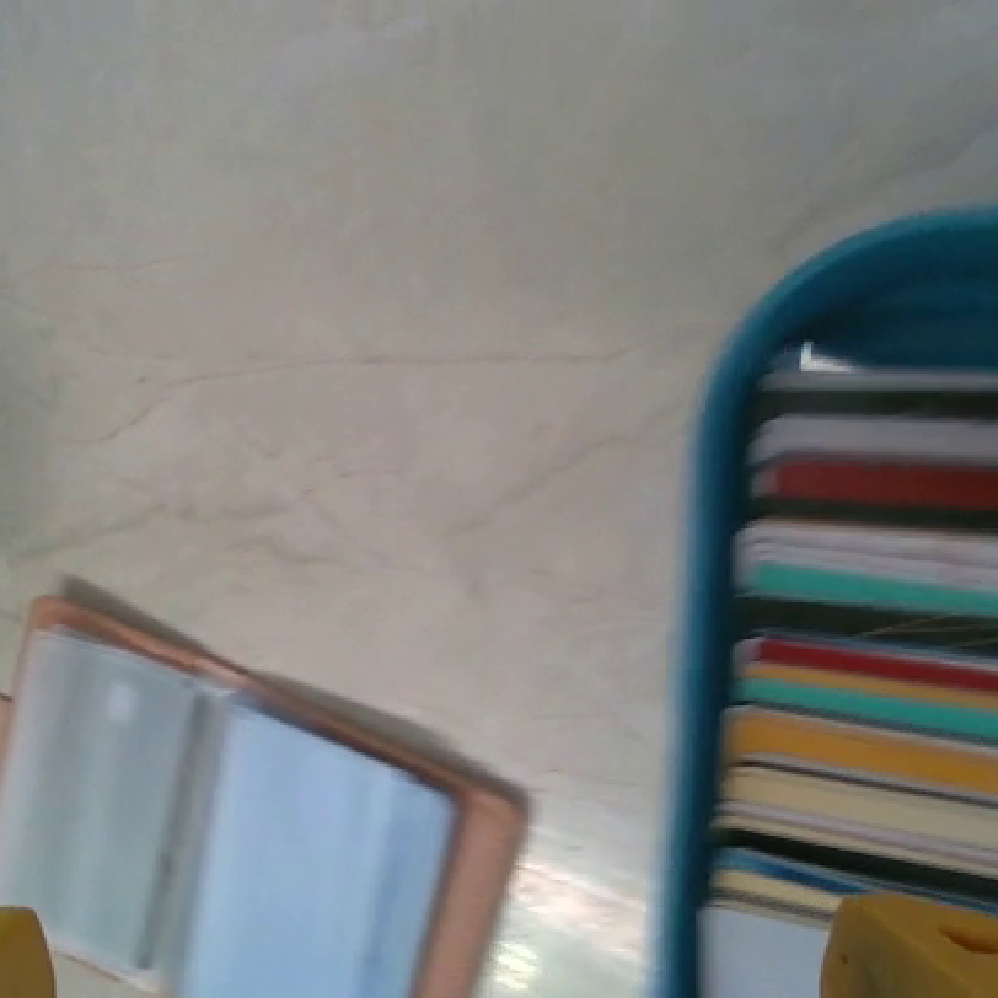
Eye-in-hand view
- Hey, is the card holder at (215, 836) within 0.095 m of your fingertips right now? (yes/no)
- no
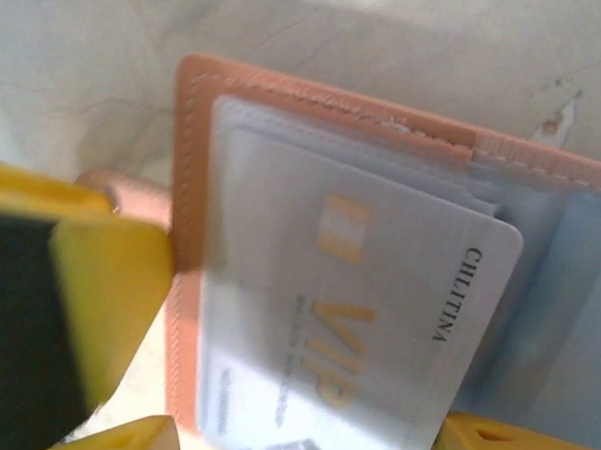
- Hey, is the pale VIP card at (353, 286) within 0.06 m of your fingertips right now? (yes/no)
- yes
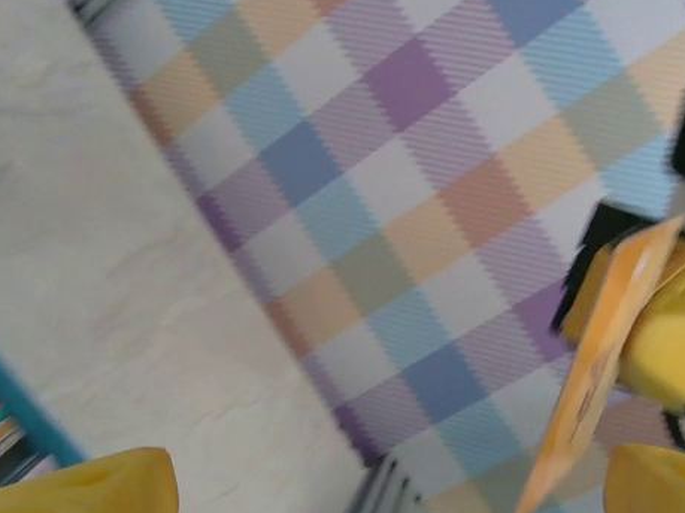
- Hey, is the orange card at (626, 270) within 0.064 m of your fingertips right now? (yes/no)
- no
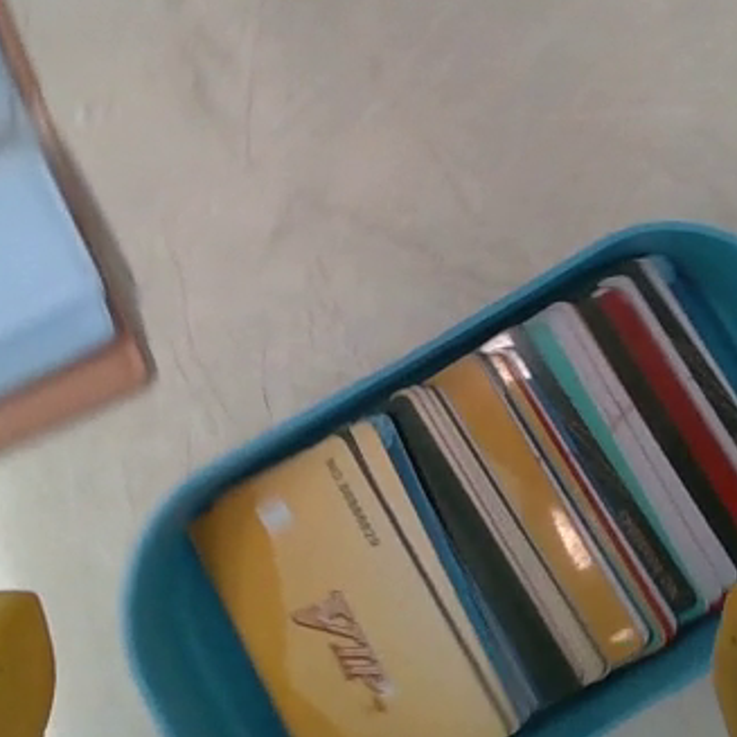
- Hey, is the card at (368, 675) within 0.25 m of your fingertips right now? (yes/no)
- yes
